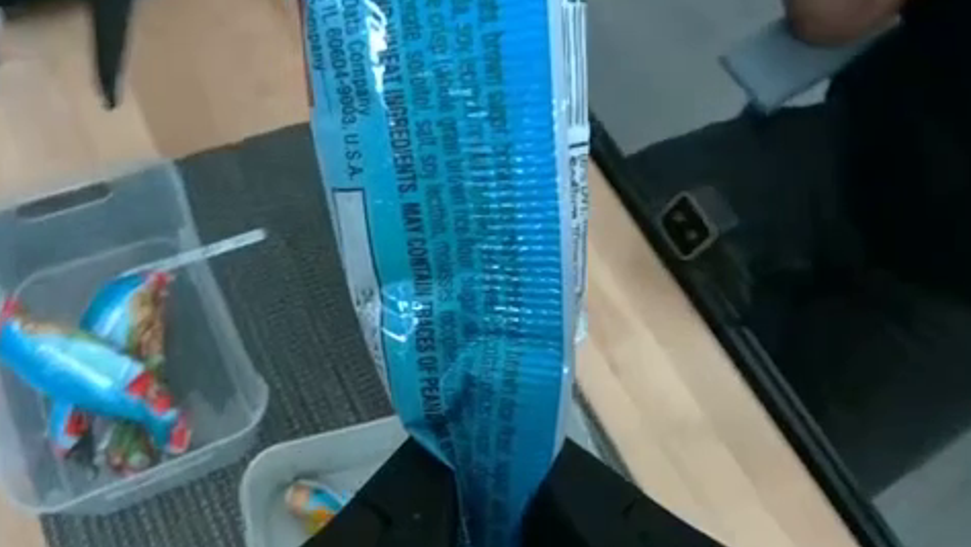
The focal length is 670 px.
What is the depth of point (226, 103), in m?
0.555
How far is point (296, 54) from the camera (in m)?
0.588
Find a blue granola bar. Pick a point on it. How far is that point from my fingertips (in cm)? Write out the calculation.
Where the fingertips would meet: pixel (474, 447), depth ~ 11.0 cm
Blue granola bar: pixel (459, 265), depth ~ 7.4 cm
Ahead = object depth - fingertip depth = 7.4 - 11.0 = -3.6 cm
Right of the fingertips ~ -0.5 cm
Down from the fingertips ~ -2.6 cm
Straight-line distance = sqrt(ahead**2 + right**2 + down**2) = sqrt((-3.6)**2 + (-0.5)**2 + (-2.6)**2) = 4.5 cm
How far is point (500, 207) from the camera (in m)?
0.070
